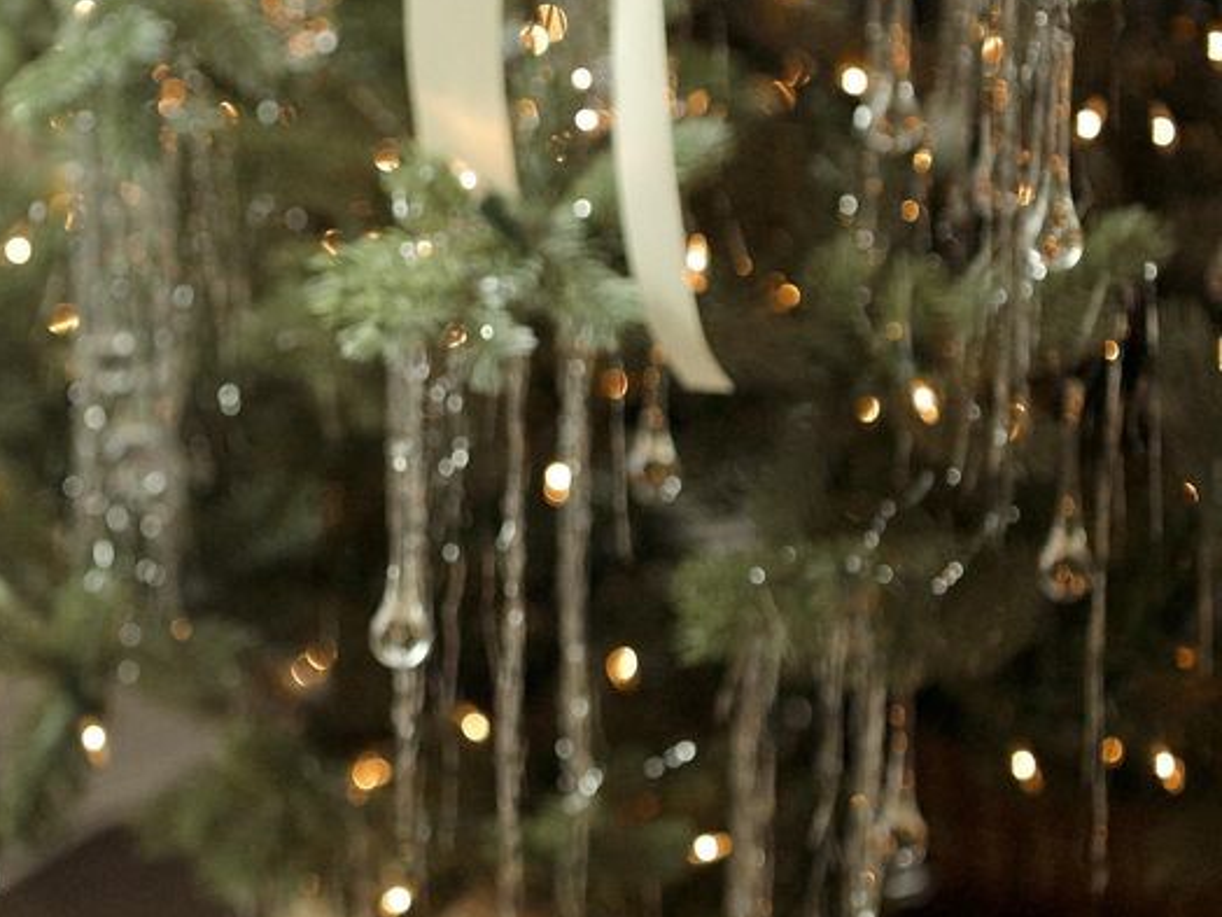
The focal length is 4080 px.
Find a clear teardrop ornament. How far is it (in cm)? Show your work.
Pixel: (1057, 171)
Opposite edges: (1050, 274), (1062, 15)
Size in pixels = √((1062 - 1050)² + (274 - 15)²) = 259 px
Real size ≈ 7.4 cm
Distance from the camera = focal length × real size / size in pixels = 4080 × 7.4 / 259 = 116.6 cm
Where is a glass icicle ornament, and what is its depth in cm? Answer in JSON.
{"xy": [511, 677], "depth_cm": 129.8}
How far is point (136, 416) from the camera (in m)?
1.38
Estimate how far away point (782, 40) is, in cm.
135.7
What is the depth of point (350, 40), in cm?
137.7
